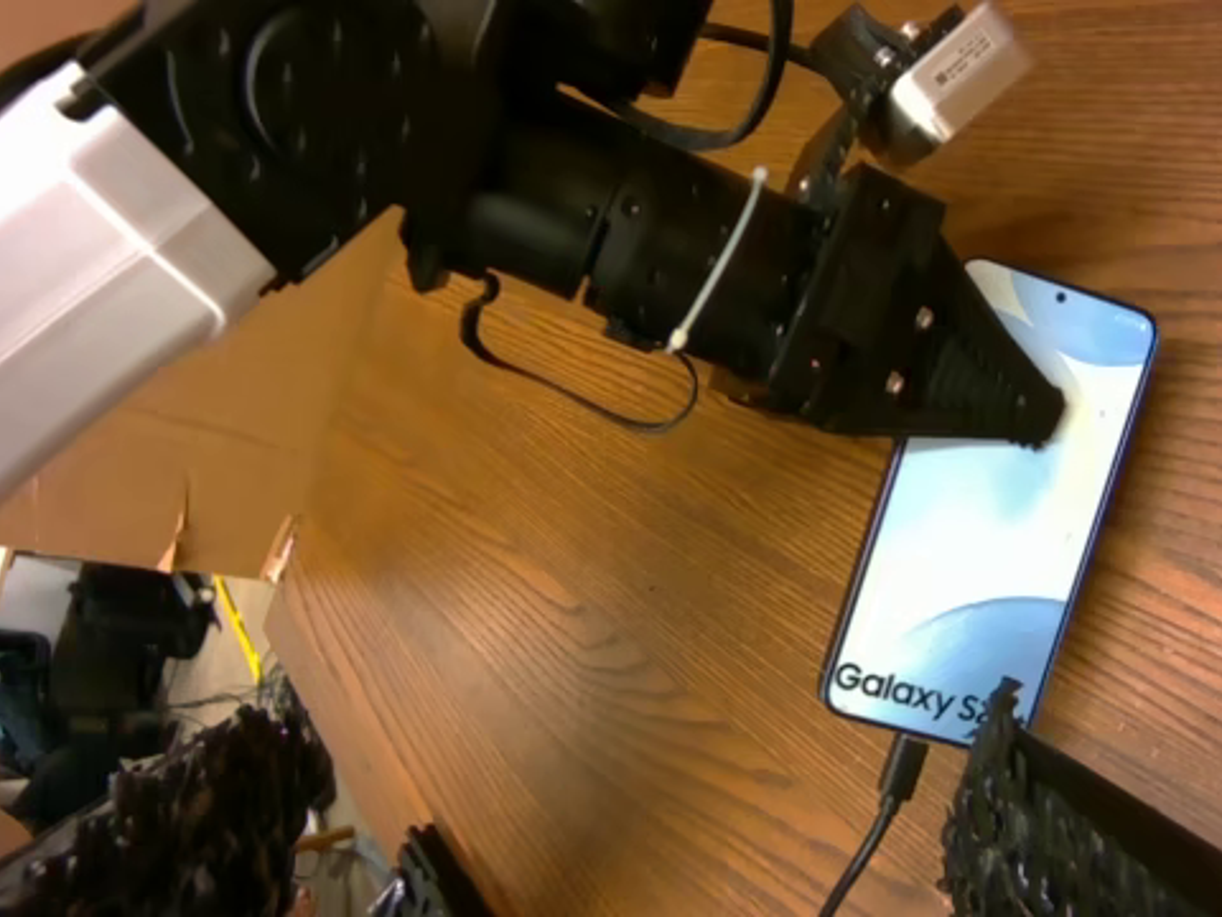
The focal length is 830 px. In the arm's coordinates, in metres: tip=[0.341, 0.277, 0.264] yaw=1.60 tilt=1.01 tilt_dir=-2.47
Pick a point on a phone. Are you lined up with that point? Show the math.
Phone: at (978, 546)
Where the gripper would land if lowered straight down: (1190, 737)
Error right in the picture ≈ -0.036 m
Error up in the picture ≈ 0.061 m
Picture right, in the arm's axes = (cos(yaw), sin(yaw)) = (cos(1.60), sin(1.60)) = (-0.029, 1.000)
Picture up, in the arm's axes = (-sin(yaw), cos(yaw)) = (-1.000, -0.029)
Move = error right × picture right + error up × picture up = -0.036 × (-0.029, 1.000) + 0.061 × (-1.000, -0.029) = (-0.060, -0.038) m
New position = tip + move = (0.341, 0.277) + (-0.060, -0.038) = (0.281, 0.239) m
Distance to move = √((-0.060)² + (-0.038)²) = 0.071 m
Lined up (within 0.02 m)? 0.071 ≥ 0.02, so no
